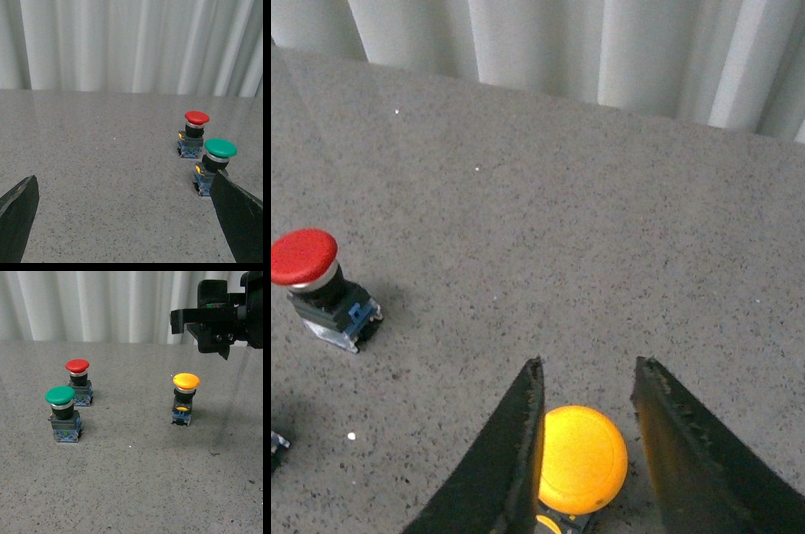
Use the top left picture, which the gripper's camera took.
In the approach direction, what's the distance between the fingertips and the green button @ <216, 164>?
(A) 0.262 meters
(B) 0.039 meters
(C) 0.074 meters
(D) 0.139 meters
(D)
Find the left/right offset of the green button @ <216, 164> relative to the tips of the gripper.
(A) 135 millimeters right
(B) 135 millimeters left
(A)
